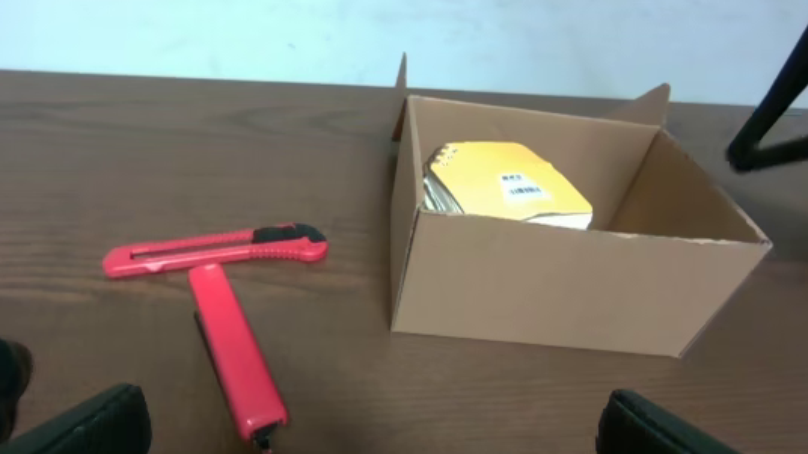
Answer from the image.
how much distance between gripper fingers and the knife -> Around 26.8 cm, I'd say.
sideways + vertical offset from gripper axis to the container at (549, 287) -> Shift 10.2 cm to the right and 7.6 cm down.
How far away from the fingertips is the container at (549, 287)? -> Looks like 21.3 cm.
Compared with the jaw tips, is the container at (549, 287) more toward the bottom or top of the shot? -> The container at (549, 287) is nearer the top of the shot than the jaw tips.
